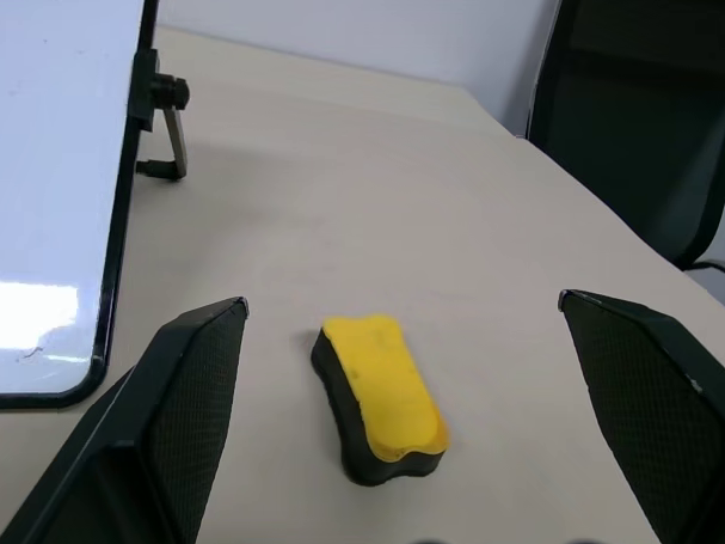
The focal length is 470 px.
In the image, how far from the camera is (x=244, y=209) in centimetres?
28.7

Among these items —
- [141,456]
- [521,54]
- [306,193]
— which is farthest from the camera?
[521,54]

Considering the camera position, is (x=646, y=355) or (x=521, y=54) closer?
(x=646, y=355)

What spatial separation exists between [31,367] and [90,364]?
0.66 inches

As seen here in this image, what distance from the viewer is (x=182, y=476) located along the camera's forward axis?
0.068m

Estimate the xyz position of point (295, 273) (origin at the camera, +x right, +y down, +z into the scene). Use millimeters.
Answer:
(-36, 1, 254)

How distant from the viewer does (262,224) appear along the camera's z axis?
0.281 metres

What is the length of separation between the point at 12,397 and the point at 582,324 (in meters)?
0.164

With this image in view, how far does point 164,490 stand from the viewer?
6.3cm

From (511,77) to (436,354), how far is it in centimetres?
84.0

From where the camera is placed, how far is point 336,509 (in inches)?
6.36

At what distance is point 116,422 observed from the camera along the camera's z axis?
0.060m

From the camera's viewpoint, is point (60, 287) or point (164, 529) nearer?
point (164, 529)

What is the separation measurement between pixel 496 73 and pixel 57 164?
87.7 centimetres

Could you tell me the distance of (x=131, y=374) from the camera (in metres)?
0.067

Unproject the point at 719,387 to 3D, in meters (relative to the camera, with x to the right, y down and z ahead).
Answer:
(0.050, 0.016, 0.066)

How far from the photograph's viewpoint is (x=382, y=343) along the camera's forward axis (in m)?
0.206

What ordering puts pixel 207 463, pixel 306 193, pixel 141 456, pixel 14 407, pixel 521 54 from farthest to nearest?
1. pixel 521 54
2. pixel 306 193
3. pixel 14 407
4. pixel 207 463
5. pixel 141 456

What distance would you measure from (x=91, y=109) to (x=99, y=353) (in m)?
0.097

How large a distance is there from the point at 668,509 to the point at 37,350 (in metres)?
0.172

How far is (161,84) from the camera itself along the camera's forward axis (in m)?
0.193

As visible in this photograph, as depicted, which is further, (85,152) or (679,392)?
(85,152)

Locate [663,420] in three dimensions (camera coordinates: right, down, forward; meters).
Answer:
(0.046, 0.022, 0.071)
